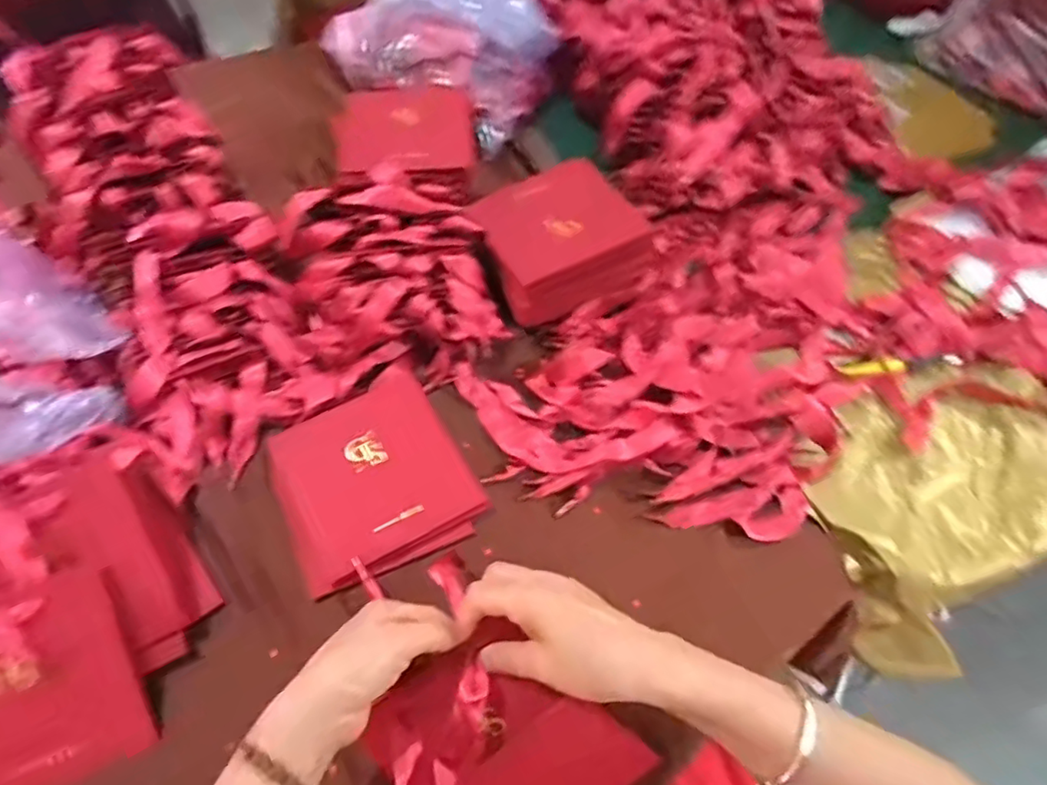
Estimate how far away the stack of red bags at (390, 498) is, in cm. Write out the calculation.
Endpoints: (297, 561), (469, 465)
Real span ≈ 16.6 cm
Apparent span = √((469 - 297)² + (561 - 465)²) = 197 px
Focal length ≈ 600 px
Distance = focal length · real span / apparent span = 600 · 16.6 / 197 = 50.6 cm
